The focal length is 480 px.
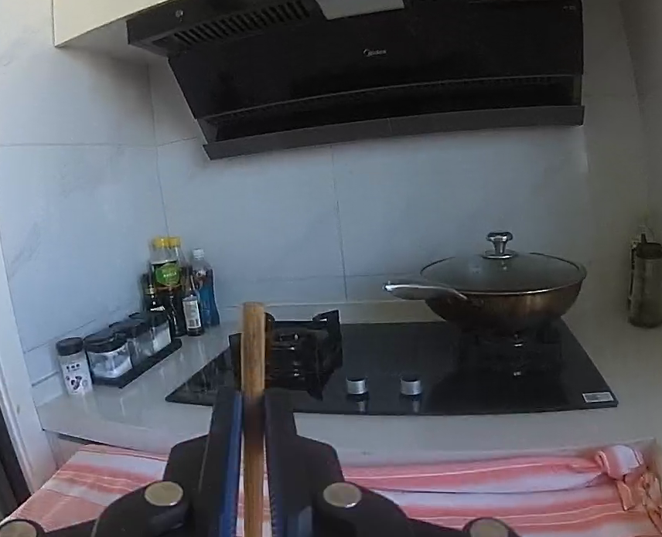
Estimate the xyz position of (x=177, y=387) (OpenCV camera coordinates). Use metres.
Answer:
(-0.282, 0.224, 0.835)

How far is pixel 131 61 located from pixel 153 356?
0.760m

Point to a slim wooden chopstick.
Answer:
(253, 512)

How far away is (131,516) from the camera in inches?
2.61

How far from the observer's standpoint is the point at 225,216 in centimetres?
120.7

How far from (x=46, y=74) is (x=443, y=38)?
809mm

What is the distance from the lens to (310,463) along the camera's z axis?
89mm

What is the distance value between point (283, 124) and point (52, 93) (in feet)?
1.691

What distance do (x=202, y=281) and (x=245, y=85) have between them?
0.504 metres

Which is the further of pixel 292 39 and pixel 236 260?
pixel 236 260

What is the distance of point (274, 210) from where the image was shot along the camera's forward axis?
1176 mm

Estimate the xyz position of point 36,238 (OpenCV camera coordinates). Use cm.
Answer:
(-55.4, -6.0, 77.7)

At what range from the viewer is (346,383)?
0.744m

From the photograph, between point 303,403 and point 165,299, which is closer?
point 303,403

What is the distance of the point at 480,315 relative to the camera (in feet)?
2.379

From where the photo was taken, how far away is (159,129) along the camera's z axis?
1.199 metres

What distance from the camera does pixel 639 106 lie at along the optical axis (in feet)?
3.019

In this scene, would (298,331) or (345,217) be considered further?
(345,217)
